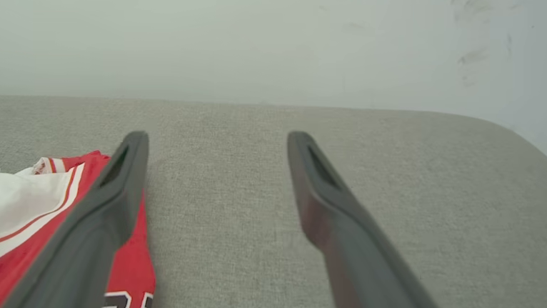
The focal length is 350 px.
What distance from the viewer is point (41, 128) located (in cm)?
37.9

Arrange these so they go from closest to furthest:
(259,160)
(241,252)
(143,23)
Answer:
(241,252), (259,160), (143,23)

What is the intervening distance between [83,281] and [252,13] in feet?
1.88

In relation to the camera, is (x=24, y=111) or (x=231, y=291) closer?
(x=231, y=291)

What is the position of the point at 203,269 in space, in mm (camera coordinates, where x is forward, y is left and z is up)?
(253, 51, -83)

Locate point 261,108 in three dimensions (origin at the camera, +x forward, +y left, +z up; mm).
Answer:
(471, 17, 62)

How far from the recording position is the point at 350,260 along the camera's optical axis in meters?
0.07

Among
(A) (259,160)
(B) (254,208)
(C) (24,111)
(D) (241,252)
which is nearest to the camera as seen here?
(D) (241,252)

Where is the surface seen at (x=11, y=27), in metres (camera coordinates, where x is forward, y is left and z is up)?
(0.553, 0.482, 0.233)

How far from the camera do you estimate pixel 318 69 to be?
634 mm

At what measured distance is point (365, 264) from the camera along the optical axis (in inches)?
2.89

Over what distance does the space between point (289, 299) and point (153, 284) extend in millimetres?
91

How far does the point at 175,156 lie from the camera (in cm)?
35.3

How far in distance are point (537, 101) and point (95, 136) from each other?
74.6 centimetres

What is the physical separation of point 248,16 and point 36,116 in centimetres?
36.5

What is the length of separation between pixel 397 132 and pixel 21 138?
44.2 centimetres

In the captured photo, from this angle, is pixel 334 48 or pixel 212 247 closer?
pixel 212 247

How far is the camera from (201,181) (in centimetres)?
32.5

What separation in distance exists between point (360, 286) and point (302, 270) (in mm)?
203

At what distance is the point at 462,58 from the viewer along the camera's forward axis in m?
0.64

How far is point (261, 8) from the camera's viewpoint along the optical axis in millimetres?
569

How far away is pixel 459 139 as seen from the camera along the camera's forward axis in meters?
0.45
